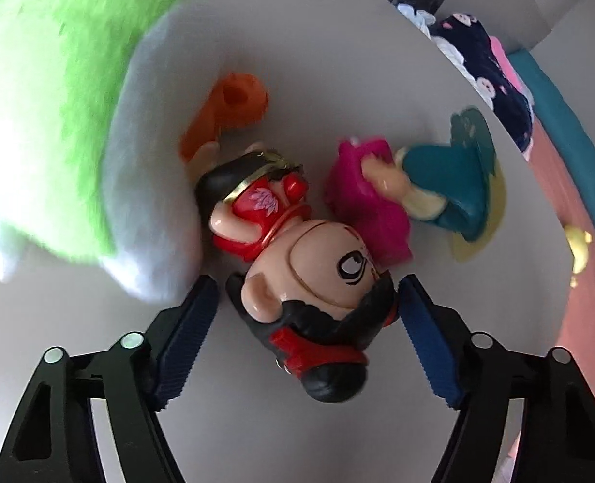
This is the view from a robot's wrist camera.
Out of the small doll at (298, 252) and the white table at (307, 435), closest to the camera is the small doll.
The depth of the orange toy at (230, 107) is 13.1 cm.
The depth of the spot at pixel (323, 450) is 11.8 cm.
